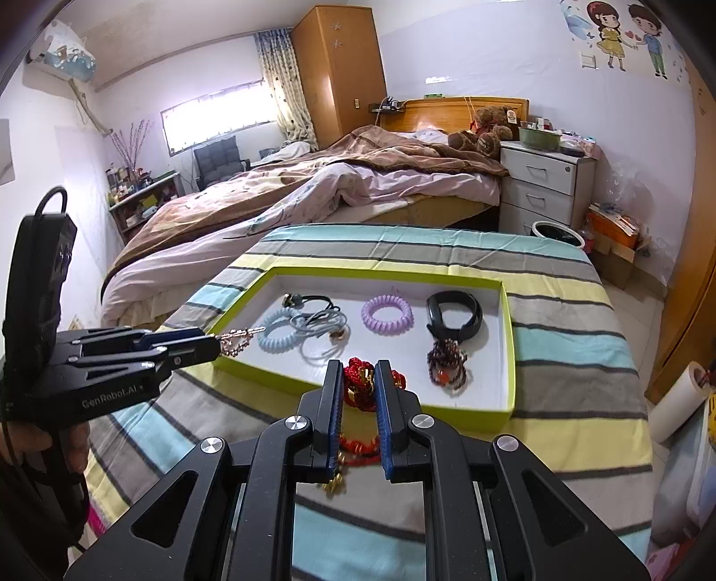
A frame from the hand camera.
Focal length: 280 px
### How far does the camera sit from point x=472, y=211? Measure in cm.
113.5 centimetres

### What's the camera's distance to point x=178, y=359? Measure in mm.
148 millimetres

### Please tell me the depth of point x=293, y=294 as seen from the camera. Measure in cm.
34.8 centimetres

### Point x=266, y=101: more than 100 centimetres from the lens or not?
yes

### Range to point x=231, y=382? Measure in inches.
9.6 inches

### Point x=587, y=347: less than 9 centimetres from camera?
no

